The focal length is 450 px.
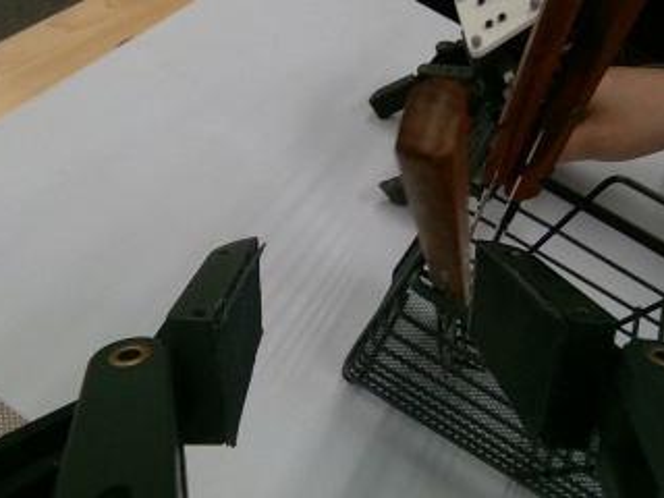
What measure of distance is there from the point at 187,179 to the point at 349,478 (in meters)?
0.208

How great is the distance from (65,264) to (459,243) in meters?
0.244

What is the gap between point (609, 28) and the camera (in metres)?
0.139

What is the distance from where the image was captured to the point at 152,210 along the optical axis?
284mm

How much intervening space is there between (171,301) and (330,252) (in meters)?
0.104

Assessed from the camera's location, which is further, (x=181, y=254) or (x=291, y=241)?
(x=291, y=241)

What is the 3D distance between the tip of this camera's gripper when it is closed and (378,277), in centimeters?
18.5

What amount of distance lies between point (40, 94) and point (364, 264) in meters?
0.253

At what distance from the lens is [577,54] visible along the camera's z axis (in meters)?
0.150

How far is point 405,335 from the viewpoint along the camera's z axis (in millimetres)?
276

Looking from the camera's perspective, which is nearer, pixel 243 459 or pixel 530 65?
pixel 530 65

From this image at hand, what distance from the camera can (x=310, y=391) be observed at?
0.251m

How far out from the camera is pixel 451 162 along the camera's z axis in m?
0.075

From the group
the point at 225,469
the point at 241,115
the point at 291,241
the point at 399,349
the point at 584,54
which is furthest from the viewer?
the point at 241,115

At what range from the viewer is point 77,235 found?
0.265m

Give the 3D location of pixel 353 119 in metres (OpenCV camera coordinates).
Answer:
(0.017, -0.105, 0.364)

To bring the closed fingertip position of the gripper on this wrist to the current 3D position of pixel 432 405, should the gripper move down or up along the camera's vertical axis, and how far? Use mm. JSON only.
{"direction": "down", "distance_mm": 78}

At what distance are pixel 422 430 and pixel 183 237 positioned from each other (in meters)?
0.182

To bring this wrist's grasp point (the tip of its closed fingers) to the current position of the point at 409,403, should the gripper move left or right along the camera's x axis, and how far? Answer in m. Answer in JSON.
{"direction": "right", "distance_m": 0.034}

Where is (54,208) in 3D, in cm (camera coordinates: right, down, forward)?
(-16.8, -2.5, 27.0)

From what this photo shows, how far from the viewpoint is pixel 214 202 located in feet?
0.973

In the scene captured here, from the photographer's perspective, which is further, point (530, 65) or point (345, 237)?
point (345, 237)

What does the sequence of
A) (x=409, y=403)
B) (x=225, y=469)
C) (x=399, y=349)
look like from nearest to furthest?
1. (x=225, y=469)
2. (x=409, y=403)
3. (x=399, y=349)

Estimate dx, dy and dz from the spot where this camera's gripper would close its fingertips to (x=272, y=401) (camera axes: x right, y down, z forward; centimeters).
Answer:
(-4.1, 7.5, 13.0)

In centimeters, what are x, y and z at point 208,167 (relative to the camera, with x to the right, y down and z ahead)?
(-8.5, -5.6, 31.0)

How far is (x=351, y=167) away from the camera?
339 mm

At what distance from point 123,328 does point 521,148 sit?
217 millimetres
